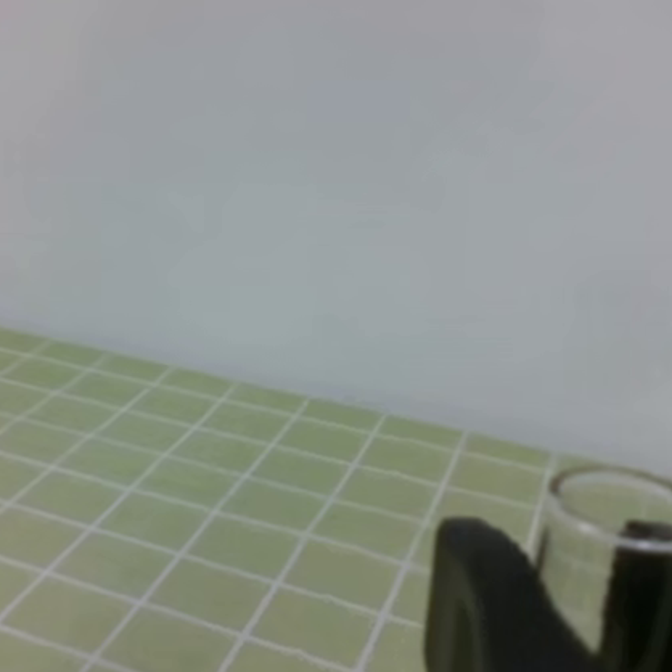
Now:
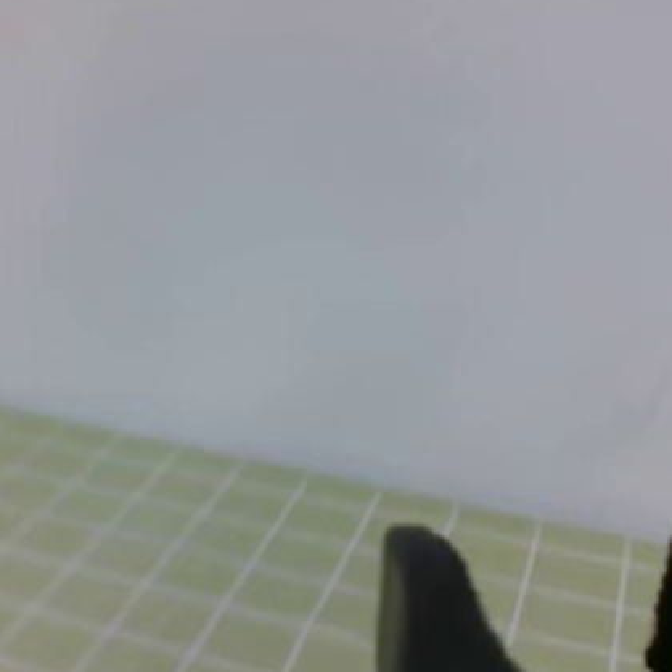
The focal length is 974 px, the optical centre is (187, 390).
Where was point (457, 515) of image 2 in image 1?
[463, 443]
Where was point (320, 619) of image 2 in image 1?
[318, 530]
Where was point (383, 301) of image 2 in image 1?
[402, 209]
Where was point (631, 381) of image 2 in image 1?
[661, 302]
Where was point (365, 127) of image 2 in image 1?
[398, 13]
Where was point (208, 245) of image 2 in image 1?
[219, 144]
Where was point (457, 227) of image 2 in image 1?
[488, 127]
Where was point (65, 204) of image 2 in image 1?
[68, 97]
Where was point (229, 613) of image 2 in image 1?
[220, 519]
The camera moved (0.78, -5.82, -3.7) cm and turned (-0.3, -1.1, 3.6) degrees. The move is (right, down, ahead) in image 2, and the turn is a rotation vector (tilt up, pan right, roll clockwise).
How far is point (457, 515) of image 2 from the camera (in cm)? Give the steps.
Same point in image 1: (463, 443)
Lens distortion: small
Corrected for the turn = (463, 443) rotated by (0.3, 1.1, -3.6) degrees = (486, 420)
Parallax in y = 420 - 515 = -95 px
Pixels from centre = 420 - 390 = 30 px
Depth = (focal length * move down - pixels from centre * move ahead) / parallax = (974 * (-5.82) - 30 * (-3.7)) / (-95) = (-5668.68 - (-111)) / (-95) = -5557.68 / (-95) = 58.5 cm
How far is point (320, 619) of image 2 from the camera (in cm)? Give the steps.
Same point in image 1: (318, 530)
Lens distortion: small
Corrected for the turn = (318, 530) rotated by (0.3, 1.1, -3.6) degrees = (345, 516)
Parallax in y = 516 - 619 = -103 px
Pixels from centre = 516 - 390 = 126 px
Depth = (focal length * move down - pixels from centre * move ahead) / parallax = (974 * (-5.82) - 126 * (-3.7)) / (-103) = (-5668.68 - (-466.2)) / (-103) = -5202.48 / (-103) = 50.5 cm
